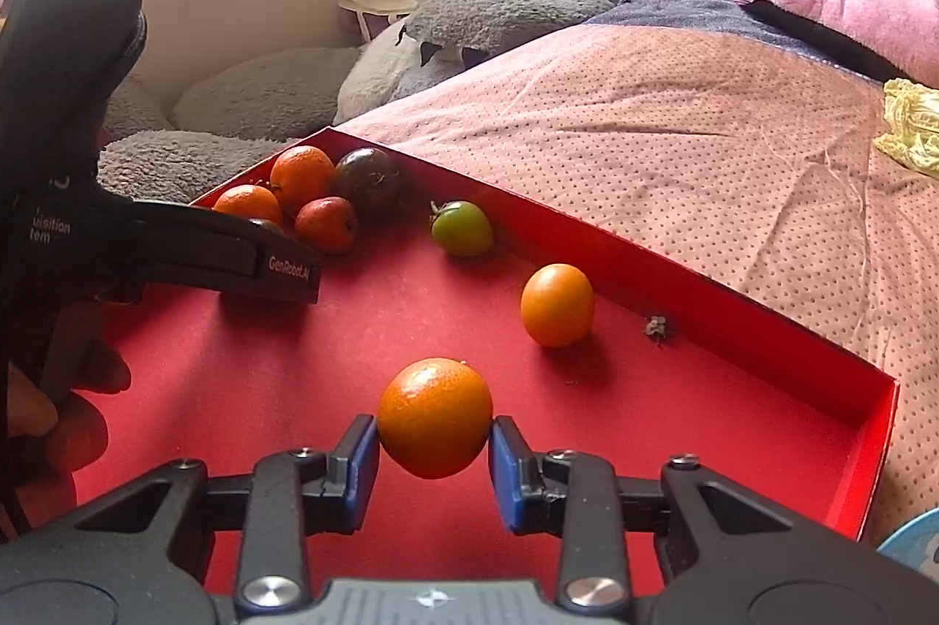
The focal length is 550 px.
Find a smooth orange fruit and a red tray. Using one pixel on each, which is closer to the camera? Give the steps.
Smooth orange fruit: at (437, 408), depth ≈ 13.4 cm
Red tray: at (234, 379), depth ≈ 23.3 cm
Depths: 13.4 < 23.3
Answer: smooth orange fruit
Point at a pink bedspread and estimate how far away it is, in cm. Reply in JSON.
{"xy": [730, 154], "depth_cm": 30.2}
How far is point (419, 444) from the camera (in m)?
0.134
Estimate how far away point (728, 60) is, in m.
0.380
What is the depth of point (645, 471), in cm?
18.0
